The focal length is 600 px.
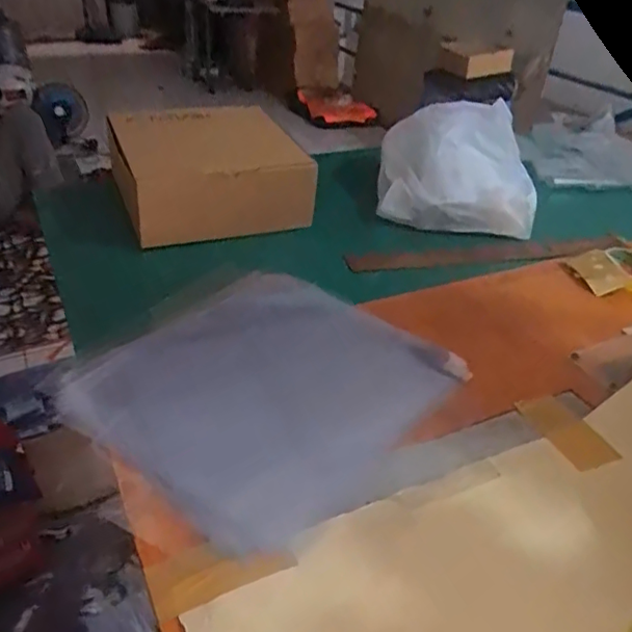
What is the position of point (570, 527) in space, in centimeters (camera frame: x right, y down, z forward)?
(20.7, 17.2, 49.0)

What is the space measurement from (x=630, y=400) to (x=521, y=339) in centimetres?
15.7

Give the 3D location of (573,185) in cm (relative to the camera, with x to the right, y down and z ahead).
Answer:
(47.7, -24.2, 111.6)

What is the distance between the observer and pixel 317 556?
1.444ft

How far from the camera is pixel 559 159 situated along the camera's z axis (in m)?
1.241

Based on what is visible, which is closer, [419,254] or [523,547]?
[523,547]

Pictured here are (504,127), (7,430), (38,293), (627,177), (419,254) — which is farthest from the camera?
(38,293)

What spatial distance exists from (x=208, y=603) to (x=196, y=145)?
86.2 centimetres

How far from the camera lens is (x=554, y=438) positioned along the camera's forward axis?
57.4cm

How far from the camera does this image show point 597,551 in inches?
18.60

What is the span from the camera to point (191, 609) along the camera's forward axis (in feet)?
1.345

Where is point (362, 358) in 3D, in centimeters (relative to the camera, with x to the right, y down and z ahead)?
(5.4, 4.9, 69.8)

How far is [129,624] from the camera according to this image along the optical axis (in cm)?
121.0

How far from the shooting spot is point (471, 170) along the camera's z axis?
88.5 centimetres

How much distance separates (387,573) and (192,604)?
13.8 cm

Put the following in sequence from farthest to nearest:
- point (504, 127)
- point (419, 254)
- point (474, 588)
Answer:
point (504, 127) → point (419, 254) → point (474, 588)

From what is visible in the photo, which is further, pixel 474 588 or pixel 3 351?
pixel 3 351

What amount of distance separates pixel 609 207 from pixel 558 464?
0.704 m

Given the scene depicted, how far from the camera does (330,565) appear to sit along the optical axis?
1.417 feet

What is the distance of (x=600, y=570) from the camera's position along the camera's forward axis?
460mm

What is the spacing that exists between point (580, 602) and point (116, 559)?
1157 millimetres

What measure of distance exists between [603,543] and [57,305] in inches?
84.03

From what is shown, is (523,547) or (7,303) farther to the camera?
(7,303)
